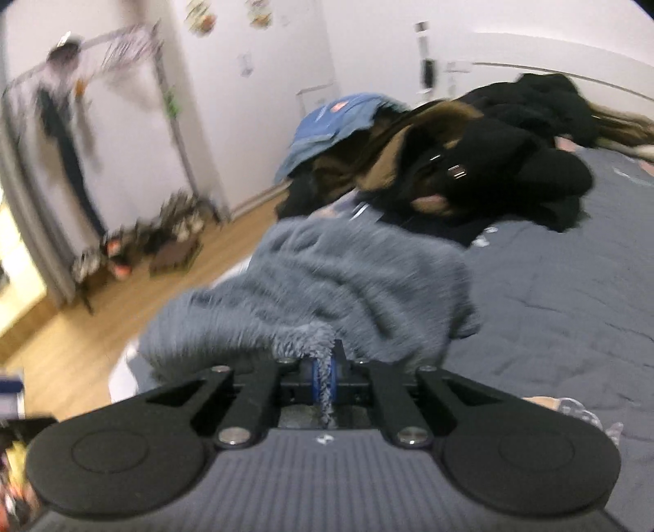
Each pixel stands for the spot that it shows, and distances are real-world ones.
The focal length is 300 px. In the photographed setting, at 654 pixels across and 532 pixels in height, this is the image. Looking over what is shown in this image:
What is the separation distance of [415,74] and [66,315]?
2739mm

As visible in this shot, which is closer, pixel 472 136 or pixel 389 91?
pixel 472 136

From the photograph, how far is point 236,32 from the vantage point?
136.3 centimetres

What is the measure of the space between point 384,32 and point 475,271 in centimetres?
200.0

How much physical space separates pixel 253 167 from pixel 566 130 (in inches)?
70.42

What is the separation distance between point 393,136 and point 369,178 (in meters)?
0.101

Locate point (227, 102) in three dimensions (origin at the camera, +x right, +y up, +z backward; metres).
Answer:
(-0.581, 1.023, -1.546)

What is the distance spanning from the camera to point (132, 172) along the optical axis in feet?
5.496

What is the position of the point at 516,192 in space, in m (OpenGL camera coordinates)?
(0.349, 0.147, -0.457)

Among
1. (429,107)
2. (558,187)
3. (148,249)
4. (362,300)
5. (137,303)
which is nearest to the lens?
(362,300)

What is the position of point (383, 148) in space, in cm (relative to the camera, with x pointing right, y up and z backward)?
(12.2, 25.9, -58.5)

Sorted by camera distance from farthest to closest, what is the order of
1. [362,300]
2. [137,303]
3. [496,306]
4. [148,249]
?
[148,249], [137,303], [496,306], [362,300]

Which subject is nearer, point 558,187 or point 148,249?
point 558,187

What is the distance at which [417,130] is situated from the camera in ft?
1.701

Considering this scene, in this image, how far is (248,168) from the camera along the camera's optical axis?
1.835 metres

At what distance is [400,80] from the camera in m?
1.724

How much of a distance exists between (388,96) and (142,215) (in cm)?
193.2

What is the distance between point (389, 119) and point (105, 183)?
1.775 metres

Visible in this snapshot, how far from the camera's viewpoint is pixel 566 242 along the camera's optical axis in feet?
1.341

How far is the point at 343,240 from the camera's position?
13.71 inches

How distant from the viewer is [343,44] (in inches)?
70.60

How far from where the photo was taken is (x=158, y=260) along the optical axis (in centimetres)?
153.1

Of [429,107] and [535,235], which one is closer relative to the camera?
[535,235]
